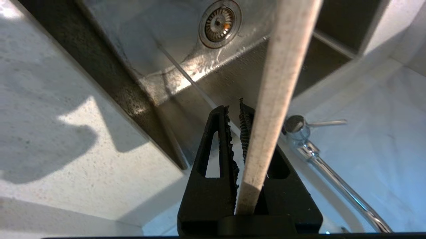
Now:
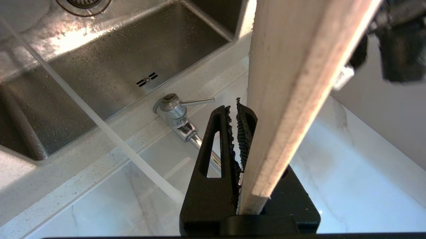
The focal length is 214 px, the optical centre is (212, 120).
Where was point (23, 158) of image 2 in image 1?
[177, 167]
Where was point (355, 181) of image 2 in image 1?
out of view
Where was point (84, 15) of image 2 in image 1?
[216, 47]
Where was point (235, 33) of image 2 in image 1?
[359, 50]
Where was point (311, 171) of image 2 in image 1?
out of view
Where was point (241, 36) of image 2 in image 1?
[366, 53]
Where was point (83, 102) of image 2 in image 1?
hidden
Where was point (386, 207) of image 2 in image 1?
out of view
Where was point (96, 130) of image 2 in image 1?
hidden
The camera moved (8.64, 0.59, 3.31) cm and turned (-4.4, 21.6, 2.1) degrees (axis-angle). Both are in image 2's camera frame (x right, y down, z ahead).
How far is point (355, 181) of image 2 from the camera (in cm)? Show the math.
In image 1: out of view, so can't triangulate
Depth by eye: about 57.3 cm
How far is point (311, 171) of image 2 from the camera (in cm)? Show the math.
In image 1: out of view, so can't triangulate
Depth by eye: about 56.6 cm
